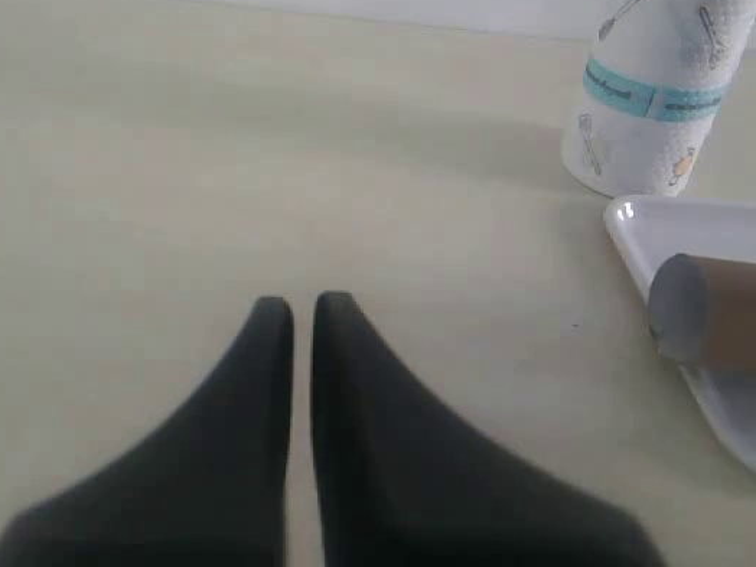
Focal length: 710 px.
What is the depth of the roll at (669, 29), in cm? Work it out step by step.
True size ≈ 7.1 cm
Edge pixels: (616, 11), (742, 54)
Size in pixels = √((742 − 616)² + (54 − 11)²) = 133 px
Distance = focal length × true size / size in pixels = 710 × 7.1 / 133 = 37.9 cm
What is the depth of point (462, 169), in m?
0.448
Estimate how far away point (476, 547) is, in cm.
5.1
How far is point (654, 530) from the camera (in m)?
0.261
